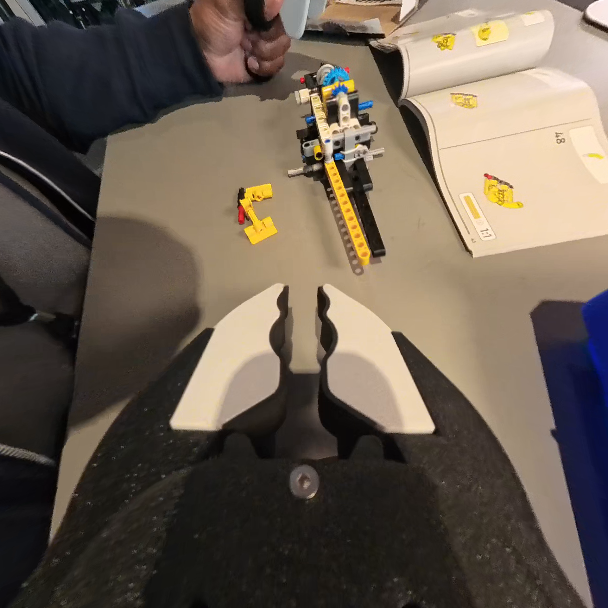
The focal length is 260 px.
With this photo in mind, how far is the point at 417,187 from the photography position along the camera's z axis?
8.34 inches

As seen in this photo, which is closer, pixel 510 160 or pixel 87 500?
pixel 87 500

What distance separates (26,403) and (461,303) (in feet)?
0.943

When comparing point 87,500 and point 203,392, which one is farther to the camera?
point 203,392

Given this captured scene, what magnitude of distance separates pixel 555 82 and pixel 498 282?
0.624 ft

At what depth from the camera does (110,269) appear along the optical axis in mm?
225

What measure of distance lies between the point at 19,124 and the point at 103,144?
0.367ft

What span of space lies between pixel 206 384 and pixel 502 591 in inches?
2.78

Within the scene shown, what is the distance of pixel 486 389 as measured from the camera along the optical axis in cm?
14.2

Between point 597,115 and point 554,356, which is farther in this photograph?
point 597,115

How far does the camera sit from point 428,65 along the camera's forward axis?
233 millimetres

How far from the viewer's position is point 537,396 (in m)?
0.136

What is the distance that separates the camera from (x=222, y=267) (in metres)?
0.207

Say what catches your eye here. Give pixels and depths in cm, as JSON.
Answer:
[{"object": "half-built model", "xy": [339, 157], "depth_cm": 21.2}, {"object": "grey table", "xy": [197, 138], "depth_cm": 29.3}, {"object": "small yellow-and-red subassembly", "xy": [260, 232], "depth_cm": 21.2}]

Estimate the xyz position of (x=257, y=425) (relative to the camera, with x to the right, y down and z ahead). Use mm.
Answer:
(-13, 33, 70)

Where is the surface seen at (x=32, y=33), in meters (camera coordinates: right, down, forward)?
(-0.297, -0.296, 0.279)

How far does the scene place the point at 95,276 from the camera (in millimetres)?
224

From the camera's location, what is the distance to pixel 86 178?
29.2 cm
